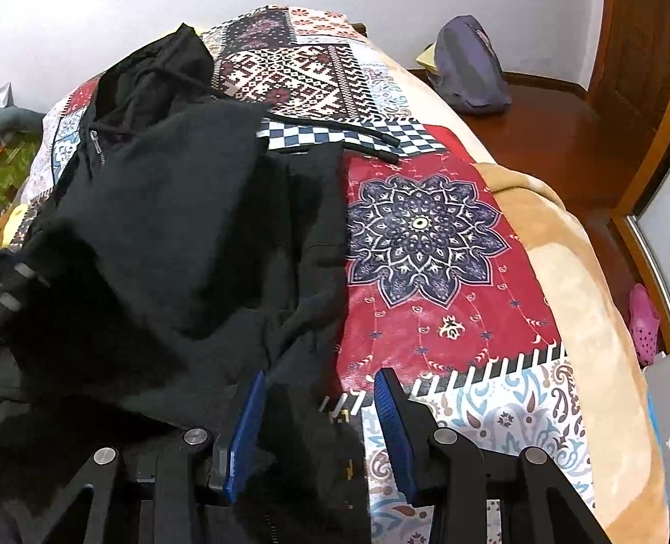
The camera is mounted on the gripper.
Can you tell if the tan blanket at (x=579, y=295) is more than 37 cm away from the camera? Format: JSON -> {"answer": false}
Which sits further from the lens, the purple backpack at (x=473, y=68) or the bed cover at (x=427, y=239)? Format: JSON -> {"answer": "purple backpack"}
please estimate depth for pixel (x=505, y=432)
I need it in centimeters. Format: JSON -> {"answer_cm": 12.4}
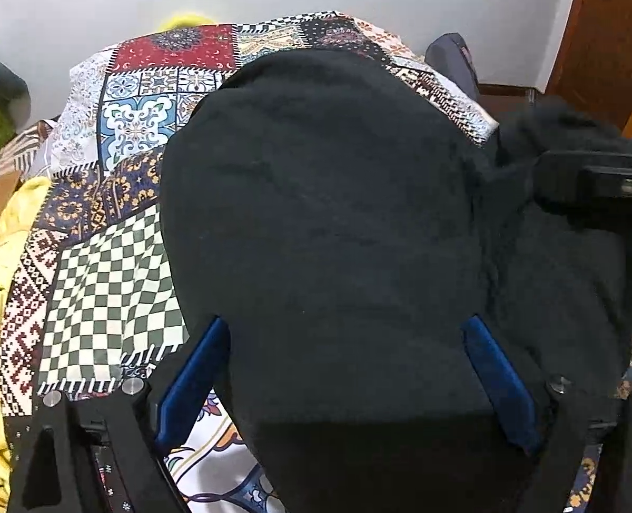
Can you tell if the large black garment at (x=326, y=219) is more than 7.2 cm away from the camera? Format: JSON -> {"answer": true}
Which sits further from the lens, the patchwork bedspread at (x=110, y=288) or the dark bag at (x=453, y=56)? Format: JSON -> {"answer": "dark bag"}
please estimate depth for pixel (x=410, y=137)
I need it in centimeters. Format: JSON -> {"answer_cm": 13.0}
